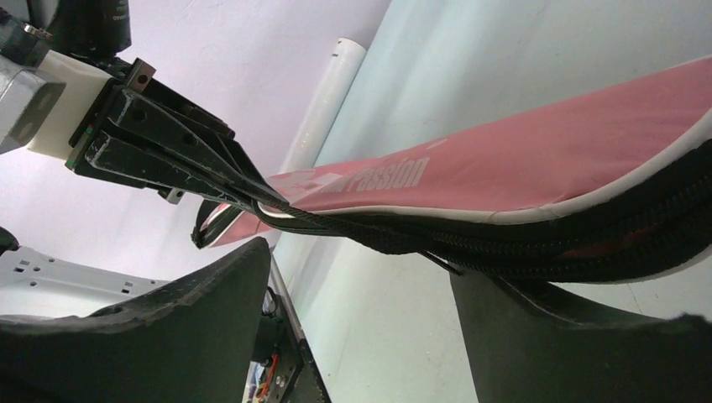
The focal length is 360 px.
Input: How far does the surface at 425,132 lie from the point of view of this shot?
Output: 41 centimeters
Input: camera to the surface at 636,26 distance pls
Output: 23 centimeters
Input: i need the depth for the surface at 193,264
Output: 76 centimeters
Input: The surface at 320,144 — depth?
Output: 75 centimeters
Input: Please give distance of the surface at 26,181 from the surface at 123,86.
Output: 62 centimeters
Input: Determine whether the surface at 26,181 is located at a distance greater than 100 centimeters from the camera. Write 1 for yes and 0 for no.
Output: 0
